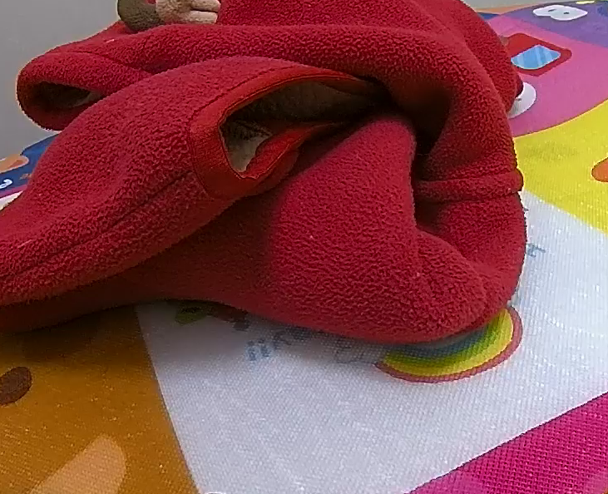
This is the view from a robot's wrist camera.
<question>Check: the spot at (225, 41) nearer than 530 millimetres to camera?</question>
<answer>Yes.</answer>
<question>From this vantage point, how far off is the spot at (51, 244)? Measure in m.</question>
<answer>Looks like 0.193 metres.</answer>
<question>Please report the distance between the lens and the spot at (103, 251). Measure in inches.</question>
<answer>Around 7.4 inches.</answer>
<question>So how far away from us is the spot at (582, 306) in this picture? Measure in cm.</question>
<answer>Somewhere near 20.2 centimetres.</answer>
